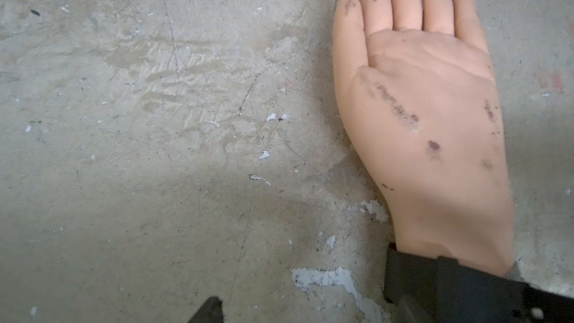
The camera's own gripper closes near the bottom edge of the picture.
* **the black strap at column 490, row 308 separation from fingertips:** 6.2 cm
